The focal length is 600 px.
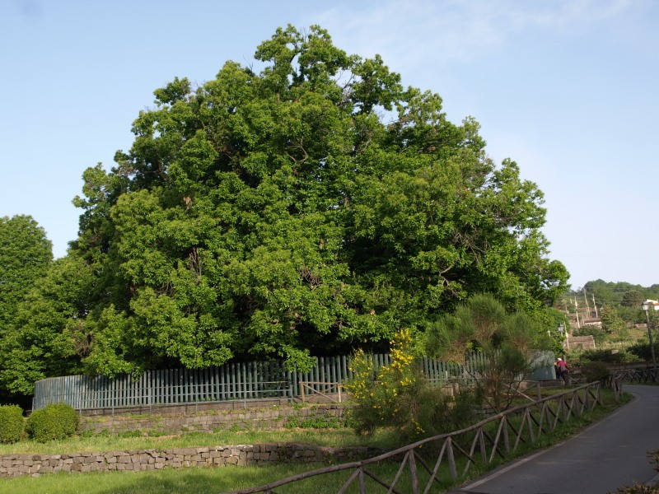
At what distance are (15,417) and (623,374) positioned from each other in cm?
3055

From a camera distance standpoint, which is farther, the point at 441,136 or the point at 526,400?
the point at 441,136

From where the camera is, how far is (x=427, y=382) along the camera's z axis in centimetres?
1412

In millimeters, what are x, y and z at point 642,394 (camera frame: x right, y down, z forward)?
(12709, 6011, 24531)

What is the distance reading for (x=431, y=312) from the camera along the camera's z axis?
75.6ft

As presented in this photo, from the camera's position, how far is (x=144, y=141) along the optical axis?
28547 mm

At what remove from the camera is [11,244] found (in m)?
37.9

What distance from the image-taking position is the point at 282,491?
38.5ft

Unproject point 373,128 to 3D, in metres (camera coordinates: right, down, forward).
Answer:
(1.90, -5.10, 26.02)

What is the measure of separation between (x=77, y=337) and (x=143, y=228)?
7.61 m

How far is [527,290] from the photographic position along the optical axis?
24.1m

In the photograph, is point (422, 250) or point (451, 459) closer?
point (451, 459)

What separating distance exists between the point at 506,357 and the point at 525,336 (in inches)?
40.5

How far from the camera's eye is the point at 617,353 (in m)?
50.9

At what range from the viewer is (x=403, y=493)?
1013 centimetres

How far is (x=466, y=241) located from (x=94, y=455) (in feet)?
45.0

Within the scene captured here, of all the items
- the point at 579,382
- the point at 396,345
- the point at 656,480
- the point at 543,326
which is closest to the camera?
the point at 656,480

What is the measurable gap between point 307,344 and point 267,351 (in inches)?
80.6

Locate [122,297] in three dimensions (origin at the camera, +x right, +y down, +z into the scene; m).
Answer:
(-9.17, 2.24, 26.72)

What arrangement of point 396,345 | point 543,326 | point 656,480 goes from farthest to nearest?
point 543,326, point 396,345, point 656,480

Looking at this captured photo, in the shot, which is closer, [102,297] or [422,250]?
[422,250]

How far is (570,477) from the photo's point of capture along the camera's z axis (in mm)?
10625

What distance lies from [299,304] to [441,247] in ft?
17.5
